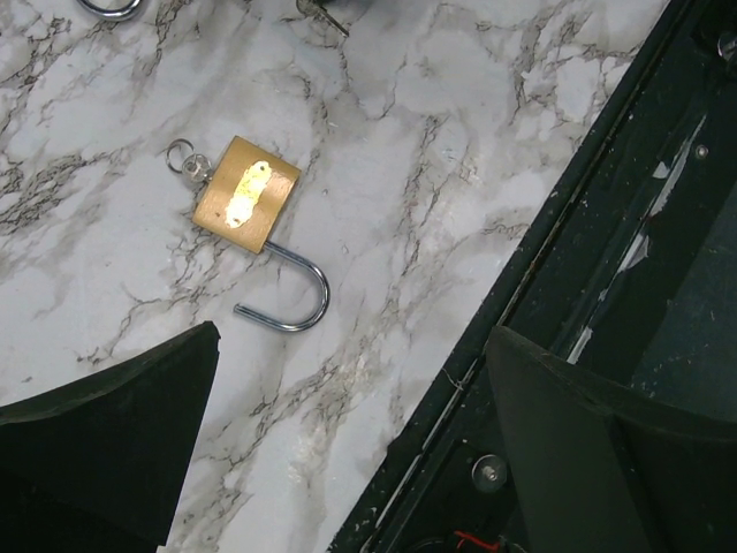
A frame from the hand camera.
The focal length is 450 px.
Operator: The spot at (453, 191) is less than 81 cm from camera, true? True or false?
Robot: true
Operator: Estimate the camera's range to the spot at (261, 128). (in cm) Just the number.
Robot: 32.2
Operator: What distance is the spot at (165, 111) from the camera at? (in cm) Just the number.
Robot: 30.8
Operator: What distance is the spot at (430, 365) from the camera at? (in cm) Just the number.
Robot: 35.0
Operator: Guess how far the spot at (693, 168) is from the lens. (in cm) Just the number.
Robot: 39.9
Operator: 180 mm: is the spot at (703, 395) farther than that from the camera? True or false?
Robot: true
